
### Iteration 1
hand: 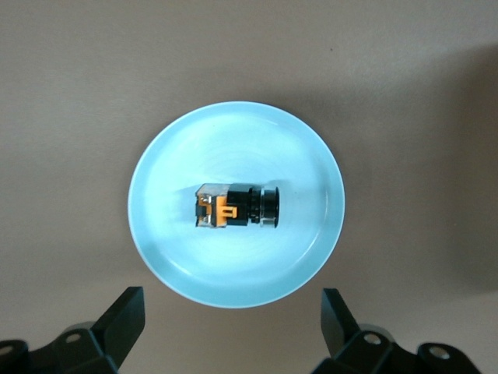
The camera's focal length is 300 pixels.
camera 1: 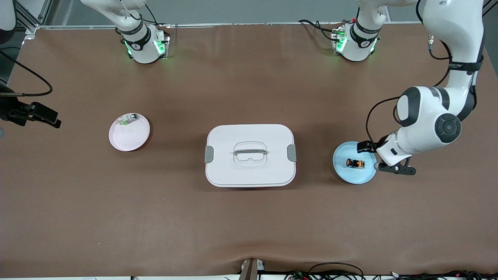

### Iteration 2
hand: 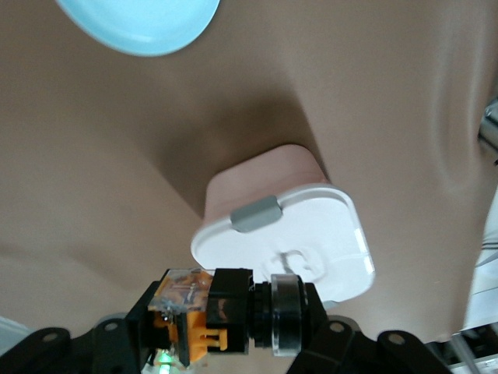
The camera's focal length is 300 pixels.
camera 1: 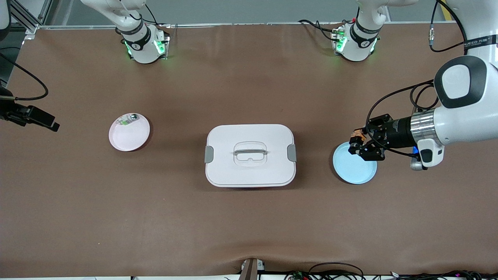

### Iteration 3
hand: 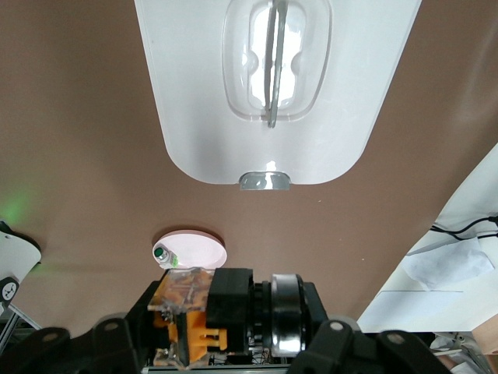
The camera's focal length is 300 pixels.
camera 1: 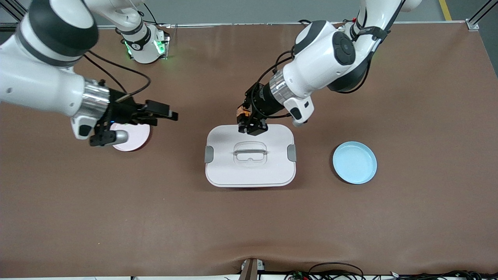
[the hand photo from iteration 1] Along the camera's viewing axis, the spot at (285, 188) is 0.271 metres out.
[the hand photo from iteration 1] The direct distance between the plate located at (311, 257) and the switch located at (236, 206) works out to 0.098 metres.
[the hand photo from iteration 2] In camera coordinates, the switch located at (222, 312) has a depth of 0.119 metres.
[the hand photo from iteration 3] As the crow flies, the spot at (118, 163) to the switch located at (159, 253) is 0.286 metres.
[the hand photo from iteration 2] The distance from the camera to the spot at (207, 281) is 0.136 metres.
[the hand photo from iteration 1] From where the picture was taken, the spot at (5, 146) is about 0.245 metres away.
